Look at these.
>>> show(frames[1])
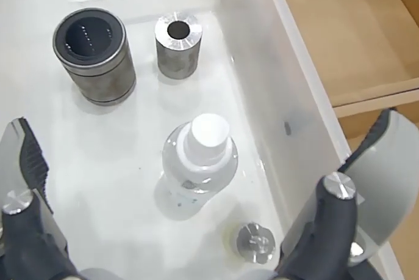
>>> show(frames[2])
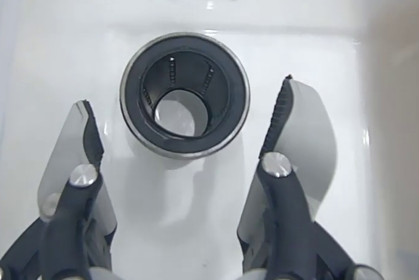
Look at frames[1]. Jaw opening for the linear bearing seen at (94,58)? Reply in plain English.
The real width of the linear bearing seen at (94,58) is roughly 48 mm.
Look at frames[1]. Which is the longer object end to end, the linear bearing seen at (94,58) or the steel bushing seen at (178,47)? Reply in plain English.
The larger object between the linear bearing seen at (94,58) and the steel bushing seen at (178,47) turns out to be the linear bearing.
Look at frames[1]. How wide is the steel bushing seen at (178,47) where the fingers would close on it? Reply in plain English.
A grasp on the steel bushing seen at (178,47) requires a jaw opening of about 35 mm.
